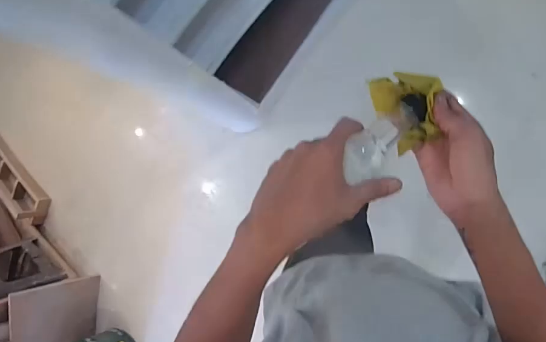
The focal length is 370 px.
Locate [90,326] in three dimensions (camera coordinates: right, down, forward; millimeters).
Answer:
(-999, 721, 1653)

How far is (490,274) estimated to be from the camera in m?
0.325

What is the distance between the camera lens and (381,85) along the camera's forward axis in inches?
15.23

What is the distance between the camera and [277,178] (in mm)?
353

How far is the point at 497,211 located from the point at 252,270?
0.802ft

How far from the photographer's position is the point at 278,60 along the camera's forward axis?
1.331 m

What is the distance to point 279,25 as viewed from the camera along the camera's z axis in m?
1.222

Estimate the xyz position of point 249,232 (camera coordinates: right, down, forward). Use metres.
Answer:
(-0.022, 0.055, 0.334)

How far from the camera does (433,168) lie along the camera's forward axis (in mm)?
372

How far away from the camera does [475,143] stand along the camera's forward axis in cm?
33.3

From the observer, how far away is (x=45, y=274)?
156.2 cm

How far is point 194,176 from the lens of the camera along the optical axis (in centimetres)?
150.4

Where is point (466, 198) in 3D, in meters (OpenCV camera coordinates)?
(0.188, 0.023, 0.328)
